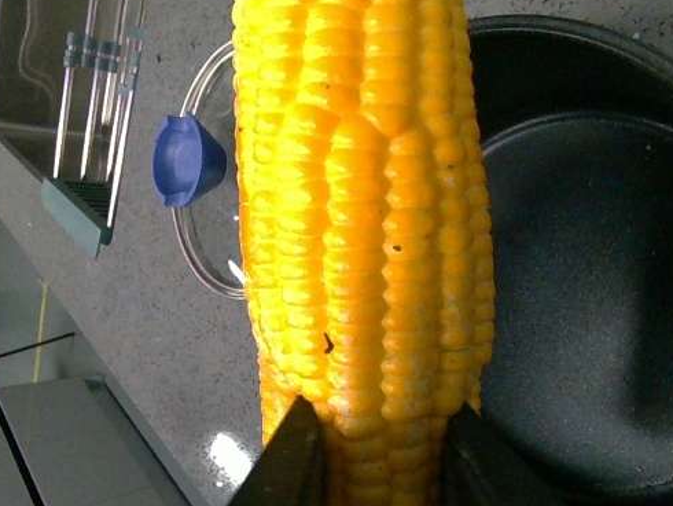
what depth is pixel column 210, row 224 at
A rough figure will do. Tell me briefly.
It's roughly 39 cm from the lens.
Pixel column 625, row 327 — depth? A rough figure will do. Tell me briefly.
19 cm, roughly.
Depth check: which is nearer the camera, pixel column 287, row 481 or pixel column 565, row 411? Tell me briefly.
Should be pixel column 287, row 481.
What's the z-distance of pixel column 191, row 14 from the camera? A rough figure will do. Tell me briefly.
Depth: 40 cm.
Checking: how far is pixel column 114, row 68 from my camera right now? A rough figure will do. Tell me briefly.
Roughly 51 cm from the viewpoint.
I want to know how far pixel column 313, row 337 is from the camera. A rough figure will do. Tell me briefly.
9 cm.
